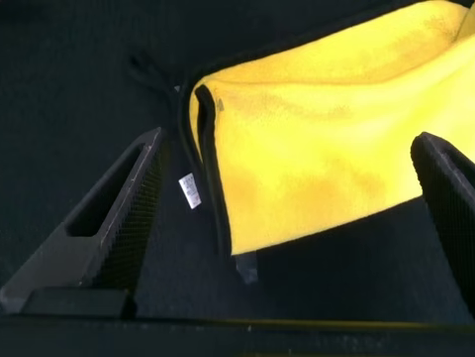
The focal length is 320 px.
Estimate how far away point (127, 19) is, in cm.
24.4
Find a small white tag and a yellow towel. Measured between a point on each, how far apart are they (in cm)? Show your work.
Small white tag: at (190, 190), depth: about 24.3 cm
Yellow towel: at (336, 139), depth: about 23.8 cm
Gap across the image: about 11.7 cm
Depth gap = 24.3 - 23.8 = 0.5 cm
Total distance = sqrt(gap across the image^2 + depth gap^2) = sqrt(11.7^2 + 0.5^2) = 11.7 cm
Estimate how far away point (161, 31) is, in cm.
24.6
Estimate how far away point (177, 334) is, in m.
0.056
